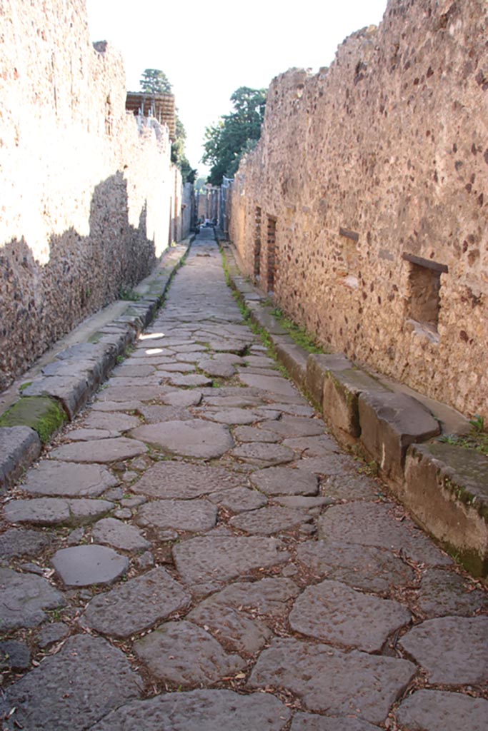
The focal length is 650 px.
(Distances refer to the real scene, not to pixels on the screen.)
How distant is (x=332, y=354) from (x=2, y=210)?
2773 millimetres

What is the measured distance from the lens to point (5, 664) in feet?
6.74

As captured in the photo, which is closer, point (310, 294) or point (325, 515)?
point (325, 515)

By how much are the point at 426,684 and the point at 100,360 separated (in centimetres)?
407

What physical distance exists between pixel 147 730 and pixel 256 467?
2096mm

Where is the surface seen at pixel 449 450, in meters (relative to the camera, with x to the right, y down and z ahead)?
(0.95, 0.40, 3.03)

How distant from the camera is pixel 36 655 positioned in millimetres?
2113

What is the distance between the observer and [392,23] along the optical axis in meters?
4.43

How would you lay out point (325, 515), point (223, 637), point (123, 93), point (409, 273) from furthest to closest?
point (123, 93) → point (409, 273) → point (325, 515) → point (223, 637)

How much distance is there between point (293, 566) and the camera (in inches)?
108

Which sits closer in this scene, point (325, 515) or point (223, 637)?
point (223, 637)

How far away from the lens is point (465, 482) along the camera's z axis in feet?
8.83

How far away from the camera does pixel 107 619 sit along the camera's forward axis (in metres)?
2.32

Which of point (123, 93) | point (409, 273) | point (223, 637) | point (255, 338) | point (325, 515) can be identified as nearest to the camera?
point (223, 637)

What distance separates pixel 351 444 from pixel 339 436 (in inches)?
8.3

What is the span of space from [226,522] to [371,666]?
3.77 ft

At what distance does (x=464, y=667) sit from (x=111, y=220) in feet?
27.5

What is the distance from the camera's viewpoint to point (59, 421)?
13.9 ft

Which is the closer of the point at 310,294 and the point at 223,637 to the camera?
the point at 223,637

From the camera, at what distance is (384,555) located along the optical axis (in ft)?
9.31

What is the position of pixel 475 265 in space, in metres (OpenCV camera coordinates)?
(1.18, -0.51, 3.31)

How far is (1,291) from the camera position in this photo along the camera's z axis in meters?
4.68

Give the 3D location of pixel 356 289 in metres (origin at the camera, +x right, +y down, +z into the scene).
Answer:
(0.92, -0.62, 5.34)
